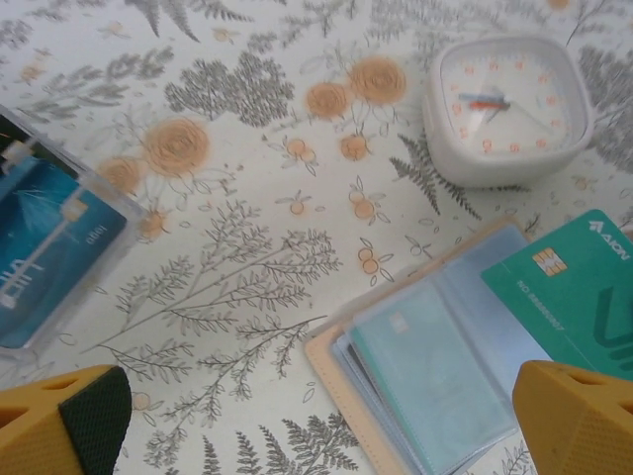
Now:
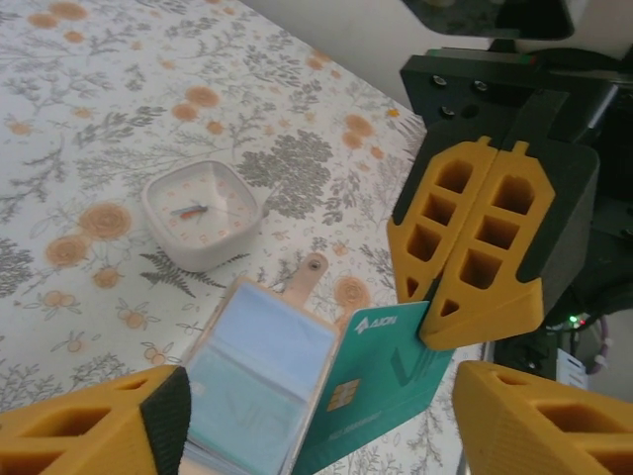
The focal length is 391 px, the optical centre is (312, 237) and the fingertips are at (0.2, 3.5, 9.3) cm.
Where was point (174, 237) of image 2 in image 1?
[452, 130]
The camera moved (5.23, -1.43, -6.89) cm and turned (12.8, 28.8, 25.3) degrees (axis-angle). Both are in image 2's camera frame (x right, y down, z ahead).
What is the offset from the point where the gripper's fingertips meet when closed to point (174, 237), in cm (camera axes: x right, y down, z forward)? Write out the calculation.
Same point in image 1: (452, 130)
Lens distortion: small
Corrected for the turn = (452, 130) rotated by (-12.8, -28.8, -25.3) degrees = (217, 217)
Shift in x = 217 - 174 = 43 px
Pixels from centre = 217 - 312 = -95 px
Depth = (focal length × move right - pixels from centre × move ahead) / shift = (391 × 5.23 - (-95) × (-6.89)) / 43 = (2044.93 - 654.55) / 43 = 1390.38 / 43 = 32.3 cm
Right of the camera = (x - centre x) × depth / focal length = (174 - 312) × 32.3 / 391 = -11.4 cm
Down from the camera = (y - centre y) × depth / focal length = (237 - 237) × 32.3 / 391 = 0.0 cm
From the fingertips = (right, down, depth) - fingertips = (-11.4, 0.0, 32.3) - (0.2, 3.5, 9.3) = (-11.6, -3.5, 23.0) cm
Between the fingers? no
